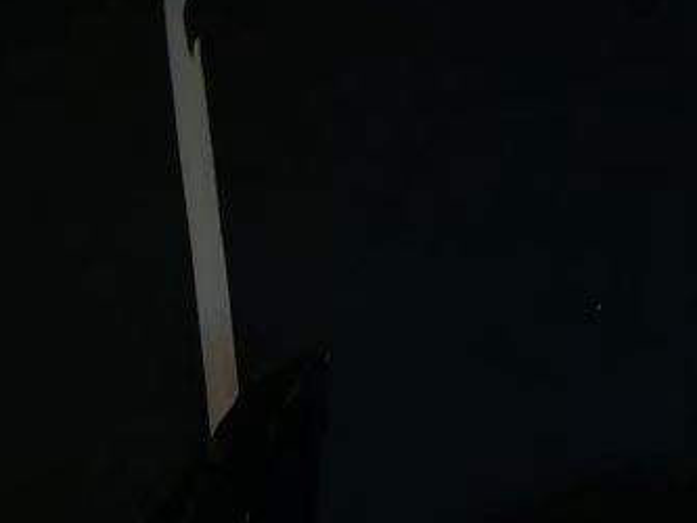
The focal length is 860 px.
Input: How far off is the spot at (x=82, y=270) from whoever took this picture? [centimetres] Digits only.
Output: 83.4
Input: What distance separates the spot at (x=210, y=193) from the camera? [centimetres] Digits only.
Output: 78.8
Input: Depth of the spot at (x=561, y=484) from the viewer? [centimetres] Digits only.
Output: 64.1
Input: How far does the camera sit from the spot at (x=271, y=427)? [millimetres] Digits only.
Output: 83
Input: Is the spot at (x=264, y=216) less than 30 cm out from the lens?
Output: No.
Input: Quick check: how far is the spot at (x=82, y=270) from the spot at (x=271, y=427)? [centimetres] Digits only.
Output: 78.7
